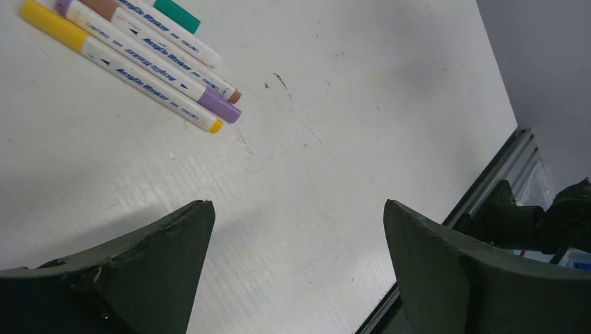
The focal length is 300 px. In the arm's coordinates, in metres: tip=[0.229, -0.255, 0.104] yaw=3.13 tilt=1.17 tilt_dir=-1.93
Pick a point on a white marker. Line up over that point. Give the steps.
White marker: pixel (37, 15)
Where the gripper would land: (221, 211)
Offset right in the picture ≈ -0.113 m
Offset up in the picture ≈ 0.104 m
Picture right, in the arm's axes = (cos(yaw), sin(yaw)) = (cos(3.13), sin(3.13)) = (-1.000, 0.012)
Picture up, in the arm's axes = (-sin(yaw), cos(yaw)) = (-0.012, -1.000)
Move = offset right × picture right + offset up × picture up = -0.113 × (-1.000, 0.012) + 0.104 × (-0.012, -1.000) = (0.112, -0.105) m
Target = tip + move = (0.229, -0.255) + (0.112, -0.105) = (0.341, -0.360) m
Length of the move = √(0.112² + (-0.105)²) = 0.154 m
Lined up before the move (within 0.02 m)? 0.154 ≥ 0.02, so no
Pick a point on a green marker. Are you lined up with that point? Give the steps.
Green marker: pixel (185, 17)
Where the gripper would land: (221, 211)
Offset right in the picture ≈ -0.038 m
Offset up in the picture ≈ 0.135 m
Picture right, in the arm's axes = (cos(yaw), sin(yaw)) = (cos(3.13), sin(3.13)) = (-1.000, 0.012)
Picture up, in the arm's axes = (-sin(yaw), cos(yaw)) = (-0.012, -1.000)
Move = offset right × picture right + offset up × picture up = -0.038 × (-1.000, 0.012) + 0.135 × (-0.012, -1.000) = (0.036, -0.135) m
Target = tip + move = (0.229, -0.255) + (0.036, -0.135) = (0.265, -0.390) m
Length of the move = √(0.036² + (-0.135)²) = 0.140 m
Lined up (within 0.02 m)? 0.140 ≥ 0.02, so no
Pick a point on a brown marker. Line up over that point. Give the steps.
Brown marker: pixel (183, 65)
Where the gripper would land: (221, 211)
Offset right in the picture ≈ -0.036 m
Offset up in the picture ≈ 0.099 m
Picture right, in the arm's axes = (cos(yaw), sin(yaw)) = (cos(3.13), sin(3.13)) = (-1.000, 0.012)
Picture up, in the arm's axes = (-sin(yaw), cos(yaw)) = (-0.012, -1.000)
Move = offset right × picture right + offset up × picture up = -0.036 × (-1.000, 0.012) + 0.099 × (-0.012, -1.000) = (0.035, -0.099) m
Target = tip + move = (0.229, -0.255) + (0.035, -0.099) = (0.264, -0.354) m
Length of the move = √(0.035² + (-0.099)²) = 0.105 m
Lined up before the move (within 0.02 m)? 0.105 ≥ 0.02, so no
